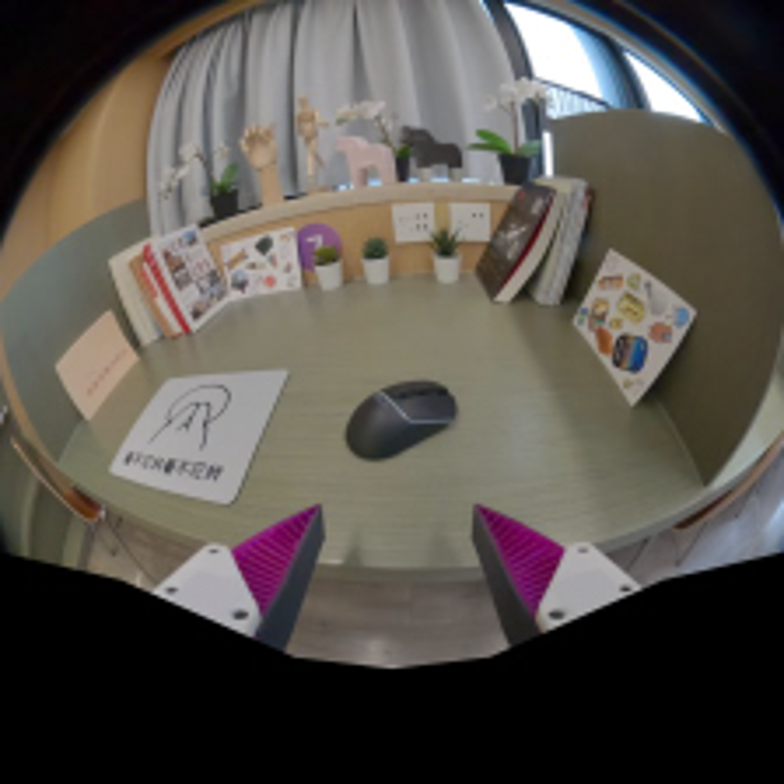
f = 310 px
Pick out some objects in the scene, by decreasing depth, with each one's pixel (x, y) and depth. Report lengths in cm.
1. book: [267, 260]; 56.1 cm
2. small potted plant: [327, 260]; 55.1 cm
3. purple round disc: [309, 236]; 53.8 cm
4. small potted plant: [446, 253]; 52.5 cm
5. small potted plant: [376, 253]; 51.8 cm
6. book: [183, 267]; 45.6 cm
7. book: [505, 260]; 44.1 cm
8. book: [565, 246]; 38.3 cm
9. white mouse pad: [201, 435]; 28.2 cm
10. book: [635, 323]; 26.5 cm
11. black computer mouse: [390, 421]; 24.6 cm

